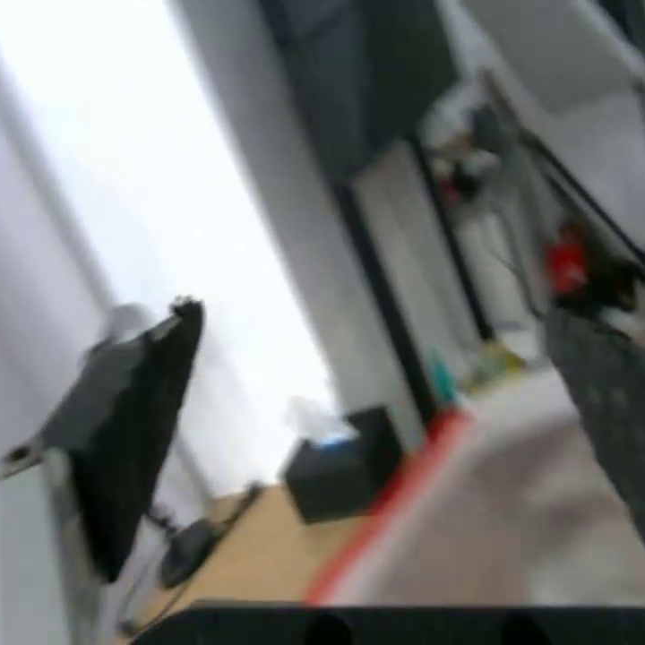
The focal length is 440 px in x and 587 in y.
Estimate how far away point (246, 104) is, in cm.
84.0
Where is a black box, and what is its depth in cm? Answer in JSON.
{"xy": [335, 482], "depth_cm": 77.9}
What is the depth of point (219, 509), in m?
1.17
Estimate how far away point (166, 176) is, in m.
0.88
